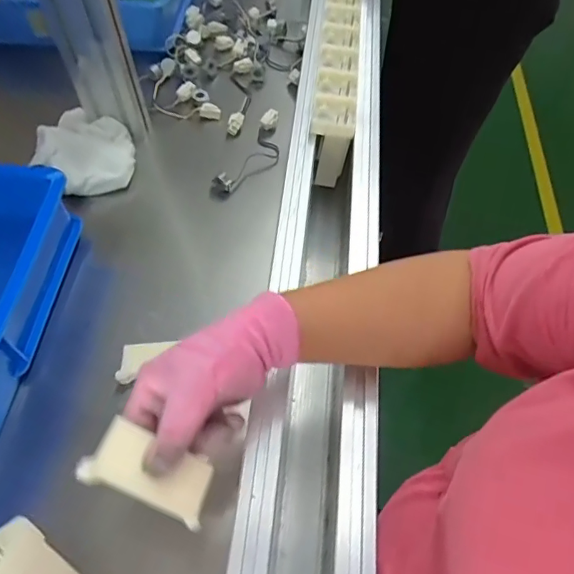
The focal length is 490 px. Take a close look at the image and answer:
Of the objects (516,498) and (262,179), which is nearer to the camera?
(516,498)

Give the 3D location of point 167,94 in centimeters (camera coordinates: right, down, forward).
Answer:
(-20.0, -32.3, 82.9)

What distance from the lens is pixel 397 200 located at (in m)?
1.487

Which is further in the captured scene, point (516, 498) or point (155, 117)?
point (155, 117)

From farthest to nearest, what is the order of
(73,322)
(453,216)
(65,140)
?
1. (453,216)
2. (65,140)
3. (73,322)

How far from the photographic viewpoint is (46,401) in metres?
0.573

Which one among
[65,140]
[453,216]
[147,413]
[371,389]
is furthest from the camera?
[453,216]

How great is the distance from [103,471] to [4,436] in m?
0.323

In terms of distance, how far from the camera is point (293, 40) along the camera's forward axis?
878mm

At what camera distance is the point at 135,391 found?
1.044 feet

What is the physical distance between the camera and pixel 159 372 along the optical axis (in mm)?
317

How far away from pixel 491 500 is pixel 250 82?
0.769m

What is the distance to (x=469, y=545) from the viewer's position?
9.54 inches

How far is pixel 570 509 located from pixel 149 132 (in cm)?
74.4

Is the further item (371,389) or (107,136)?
(107,136)

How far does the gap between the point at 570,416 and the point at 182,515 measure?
22.3 centimetres

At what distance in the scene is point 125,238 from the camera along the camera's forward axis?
0.680m

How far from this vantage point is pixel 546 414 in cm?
24.0

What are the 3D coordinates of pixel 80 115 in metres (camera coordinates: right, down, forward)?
(-0.314, -0.261, 0.750)

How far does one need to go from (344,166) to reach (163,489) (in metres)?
0.461

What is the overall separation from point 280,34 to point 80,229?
20.36 inches

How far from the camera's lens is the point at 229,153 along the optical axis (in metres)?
0.793

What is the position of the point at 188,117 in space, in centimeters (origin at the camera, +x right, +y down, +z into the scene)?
(-16.1, -27.7, 80.6)
